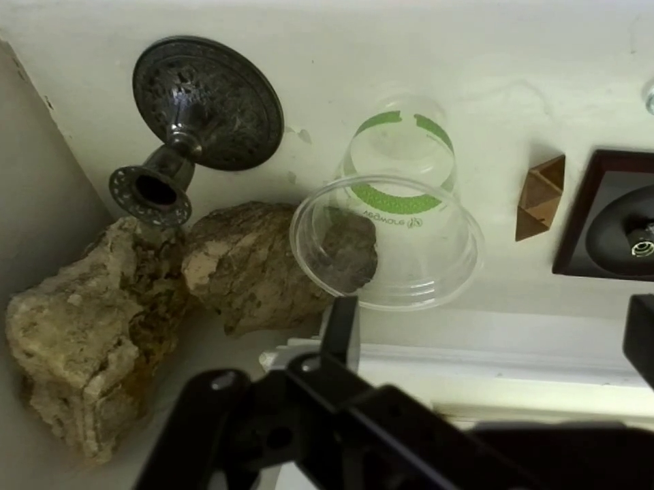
Ignore everything else; how wide is the brown faceted ornament @ column 541, row 197, in cm?
Answer: 2.4
What would a ruler say the brown faceted ornament @ column 541, row 197 is, lengthwise, in cm?
Answer: 5.8
Estimate depth: the jagged tan rock @ column 91, row 333. (Unit: cm)
Answer: 31.1
What is the depth value of the brown faceted ornament @ column 541, row 197, in cm?
Answer: 32.4
